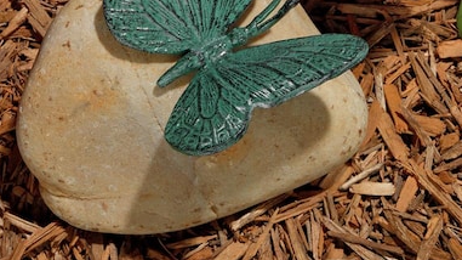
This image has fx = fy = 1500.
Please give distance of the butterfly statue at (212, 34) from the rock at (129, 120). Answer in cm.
Straight line: 6.2 centimetres.
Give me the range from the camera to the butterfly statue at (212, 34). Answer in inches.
Roughly 28.7 inches from the viewpoint.
